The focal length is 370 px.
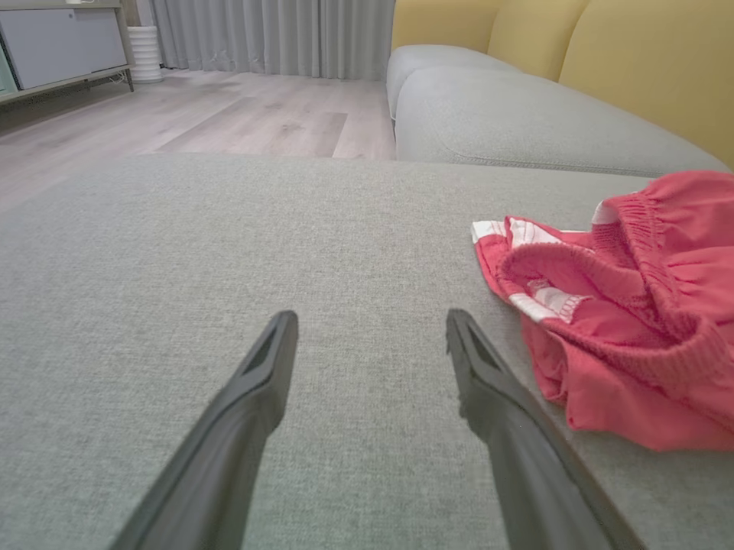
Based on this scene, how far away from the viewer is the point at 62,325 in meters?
0.188

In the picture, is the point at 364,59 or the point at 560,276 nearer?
the point at 560,276

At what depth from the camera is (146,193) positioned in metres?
0.322

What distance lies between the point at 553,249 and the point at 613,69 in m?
1.265

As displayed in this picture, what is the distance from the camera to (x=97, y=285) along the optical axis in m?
0.214

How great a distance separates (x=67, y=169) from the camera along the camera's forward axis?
1.341 meters

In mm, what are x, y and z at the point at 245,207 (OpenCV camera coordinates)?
(-95, -53, 295)

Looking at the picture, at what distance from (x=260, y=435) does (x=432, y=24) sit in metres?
2.932

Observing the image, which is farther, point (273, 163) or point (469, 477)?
point (273, 163)

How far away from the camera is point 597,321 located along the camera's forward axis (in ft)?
0.519

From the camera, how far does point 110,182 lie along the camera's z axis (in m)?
0.348

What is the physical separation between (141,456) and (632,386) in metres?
0.192

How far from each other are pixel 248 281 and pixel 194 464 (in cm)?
16.6

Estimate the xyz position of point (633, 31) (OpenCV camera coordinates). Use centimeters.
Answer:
(73.5, -67.4, 101.3)

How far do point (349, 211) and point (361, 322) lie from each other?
0.122m

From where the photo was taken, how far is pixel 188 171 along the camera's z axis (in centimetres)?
37.0

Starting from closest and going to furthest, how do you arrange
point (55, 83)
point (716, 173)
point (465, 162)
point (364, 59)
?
1. point (716, 173)
2. point (465, 162)
3. point (55, 83)
4. point (364, 59)

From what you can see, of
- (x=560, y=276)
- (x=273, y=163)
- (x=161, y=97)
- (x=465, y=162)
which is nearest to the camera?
(x=560, y=276)

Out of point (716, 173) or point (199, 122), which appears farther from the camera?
point (199, 122)

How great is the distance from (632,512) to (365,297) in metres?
0.149

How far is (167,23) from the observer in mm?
3213

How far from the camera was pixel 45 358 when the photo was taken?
17.2cm

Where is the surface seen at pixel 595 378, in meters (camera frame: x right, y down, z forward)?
(0.087, 0.039, 0.138)
